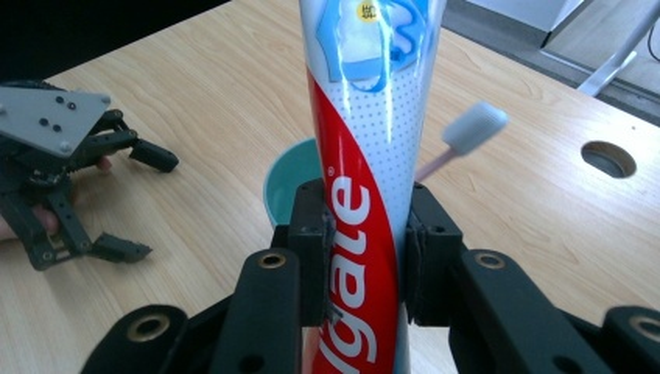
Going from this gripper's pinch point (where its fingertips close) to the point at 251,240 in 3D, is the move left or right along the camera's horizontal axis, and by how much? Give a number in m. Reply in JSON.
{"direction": "left", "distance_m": 0.077}

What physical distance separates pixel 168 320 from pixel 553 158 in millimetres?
388

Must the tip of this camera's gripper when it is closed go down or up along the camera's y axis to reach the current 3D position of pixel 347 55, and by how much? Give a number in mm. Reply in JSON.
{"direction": "up", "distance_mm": 33}

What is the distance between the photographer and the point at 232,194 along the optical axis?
32.6 centimetres

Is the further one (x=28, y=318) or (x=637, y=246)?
(x=637, y=246)

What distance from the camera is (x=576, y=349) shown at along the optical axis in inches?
1.86

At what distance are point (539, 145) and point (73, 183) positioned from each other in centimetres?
47.9

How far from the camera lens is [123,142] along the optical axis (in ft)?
1.003

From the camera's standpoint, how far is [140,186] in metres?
0.334

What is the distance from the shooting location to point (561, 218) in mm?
303

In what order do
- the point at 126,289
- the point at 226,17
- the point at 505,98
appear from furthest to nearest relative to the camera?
1. the point at 226,17
2. the point at 505,98
3. the point at 126,289

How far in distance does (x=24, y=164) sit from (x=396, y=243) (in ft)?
0.899

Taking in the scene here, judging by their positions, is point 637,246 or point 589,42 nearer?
point 637,246

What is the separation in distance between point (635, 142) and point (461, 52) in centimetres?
21.9

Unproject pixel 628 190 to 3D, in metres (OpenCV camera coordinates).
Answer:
(0.284, 0.004, 0.319)

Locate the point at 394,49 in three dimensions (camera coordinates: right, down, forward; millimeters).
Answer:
(13, -28, 69)

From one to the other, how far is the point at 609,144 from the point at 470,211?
0.184 m

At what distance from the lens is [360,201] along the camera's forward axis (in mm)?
76

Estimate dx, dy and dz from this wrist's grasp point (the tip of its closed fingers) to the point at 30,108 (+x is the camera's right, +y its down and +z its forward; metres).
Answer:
(-0.196, -0.055, 0.098)

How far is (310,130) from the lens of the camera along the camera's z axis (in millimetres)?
373

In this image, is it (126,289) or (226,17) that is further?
(226,17)

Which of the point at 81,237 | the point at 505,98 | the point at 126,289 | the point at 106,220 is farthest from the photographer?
the point at 505,98

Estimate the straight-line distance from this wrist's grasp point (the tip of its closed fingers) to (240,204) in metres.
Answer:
0.227

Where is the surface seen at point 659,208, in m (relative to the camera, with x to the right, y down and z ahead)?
(0.301, 0.020, 0.308)

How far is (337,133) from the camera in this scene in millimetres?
74

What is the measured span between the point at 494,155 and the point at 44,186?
0.391 meters

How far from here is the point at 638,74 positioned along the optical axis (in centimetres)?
130.3
